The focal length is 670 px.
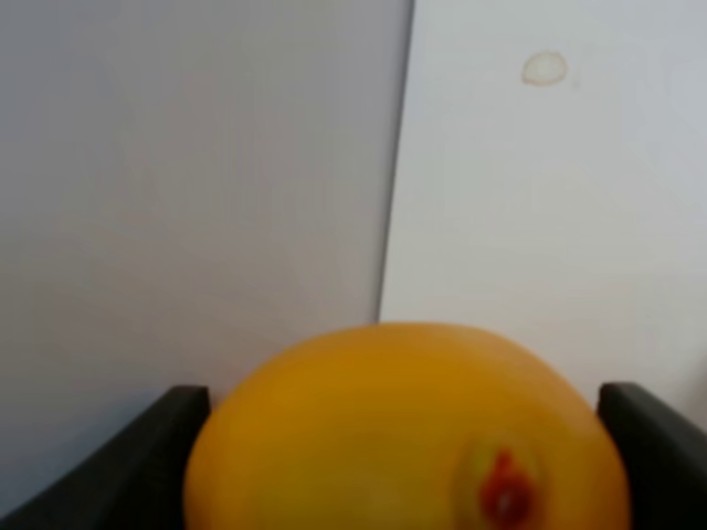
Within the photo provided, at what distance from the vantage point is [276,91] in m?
0.18

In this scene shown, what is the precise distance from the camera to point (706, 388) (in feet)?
0.50

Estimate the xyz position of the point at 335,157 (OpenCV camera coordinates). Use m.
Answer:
(-0.004, -0.027, 0.173)

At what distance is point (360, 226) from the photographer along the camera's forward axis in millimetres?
171

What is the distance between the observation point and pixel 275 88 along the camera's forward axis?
0.18 meters

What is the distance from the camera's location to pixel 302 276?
0.567ft

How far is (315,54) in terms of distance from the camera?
0.18 metres

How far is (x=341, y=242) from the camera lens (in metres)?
0.17

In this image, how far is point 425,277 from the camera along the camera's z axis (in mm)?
164

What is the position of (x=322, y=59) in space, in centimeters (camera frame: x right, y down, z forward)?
(-0.8, -5.3, 17.6)

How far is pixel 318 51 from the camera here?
0.579 feet

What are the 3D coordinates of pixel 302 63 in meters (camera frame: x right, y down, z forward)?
(-0.013, -0.052, 0.176)
